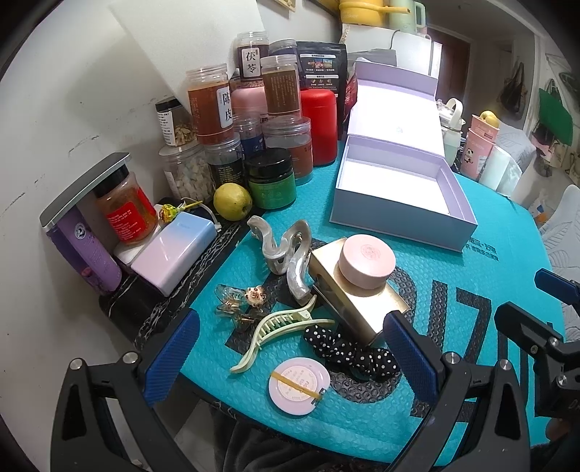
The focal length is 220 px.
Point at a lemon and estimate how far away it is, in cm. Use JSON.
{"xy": [232, 202], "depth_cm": 29.8}
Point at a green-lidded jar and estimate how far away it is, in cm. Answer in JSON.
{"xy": [274, 178], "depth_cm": 30.2}
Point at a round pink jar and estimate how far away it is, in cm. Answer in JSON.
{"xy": [366, 260], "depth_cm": 17.5}
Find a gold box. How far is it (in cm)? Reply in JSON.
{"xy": [359, 305], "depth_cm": 17.2}
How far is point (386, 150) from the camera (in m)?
0.41
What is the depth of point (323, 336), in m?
0.18
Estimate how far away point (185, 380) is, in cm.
17.7
